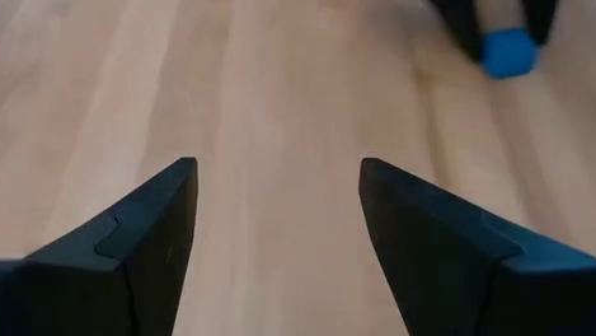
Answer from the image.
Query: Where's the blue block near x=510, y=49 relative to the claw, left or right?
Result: right
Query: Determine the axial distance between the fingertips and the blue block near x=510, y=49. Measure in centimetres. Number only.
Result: 19.3
